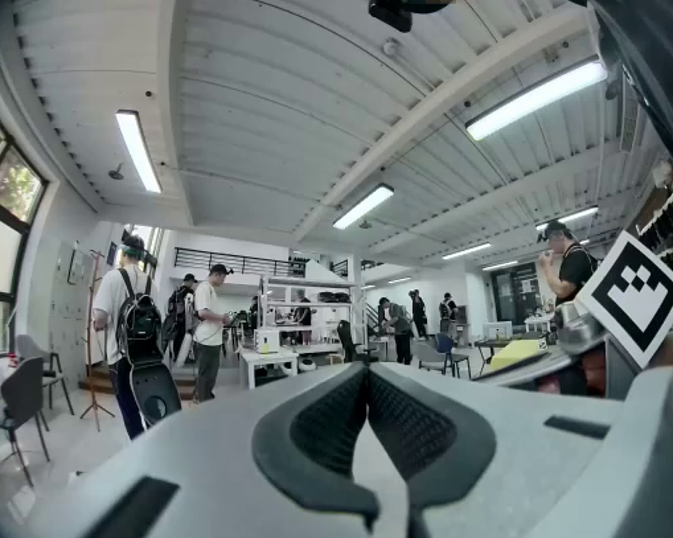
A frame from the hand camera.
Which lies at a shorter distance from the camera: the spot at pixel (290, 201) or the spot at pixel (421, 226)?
The spot at pixel (290, 201)

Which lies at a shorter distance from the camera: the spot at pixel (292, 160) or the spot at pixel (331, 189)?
The spot at pixel (292, 160)

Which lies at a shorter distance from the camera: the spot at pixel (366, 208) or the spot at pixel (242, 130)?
The spot at pixel (242, 130)

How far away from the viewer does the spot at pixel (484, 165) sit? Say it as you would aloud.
One hundred ninety-seven centimetres

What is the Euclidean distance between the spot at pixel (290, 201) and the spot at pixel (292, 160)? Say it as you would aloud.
Ninety centimetres

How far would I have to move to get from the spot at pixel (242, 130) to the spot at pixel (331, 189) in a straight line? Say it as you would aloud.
One hundred thirty-six centimetres

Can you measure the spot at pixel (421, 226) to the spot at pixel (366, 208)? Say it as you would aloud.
One hundred eighty-four centimetres

